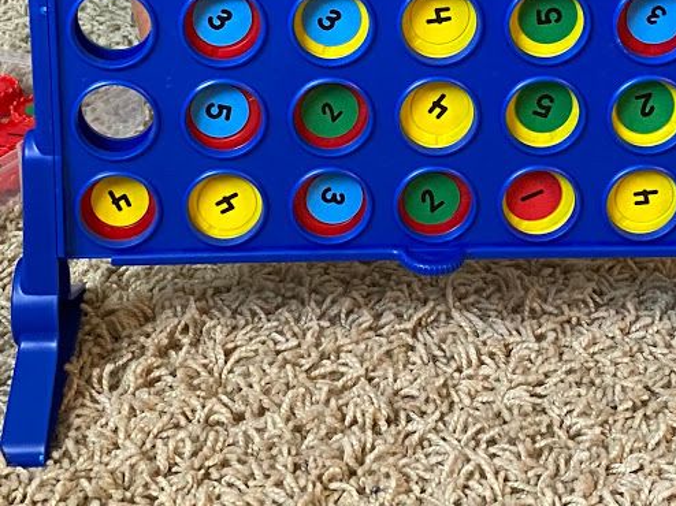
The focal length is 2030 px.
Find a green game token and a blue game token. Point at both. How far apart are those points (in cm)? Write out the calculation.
Green game token: at (548, 23), depth ~ 68.0 cm
Blue game token: at (331, 23), depth ~ 67.4 cm
Offset across the image ~ 7.2 cm
Depth offset = 68.0 - 67.4 = 0.6 cm
Straight-line distance = sqrt(offset across the image**2 + depth offset**2) = sqrt(7.2**2 + 0.6**2) = 7.2 cm
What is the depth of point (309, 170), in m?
0.689
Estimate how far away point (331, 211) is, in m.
0.699
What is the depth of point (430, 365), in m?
0.705
